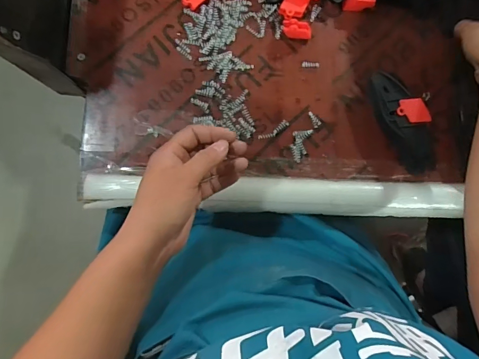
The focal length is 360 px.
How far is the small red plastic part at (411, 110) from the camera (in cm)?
44.7
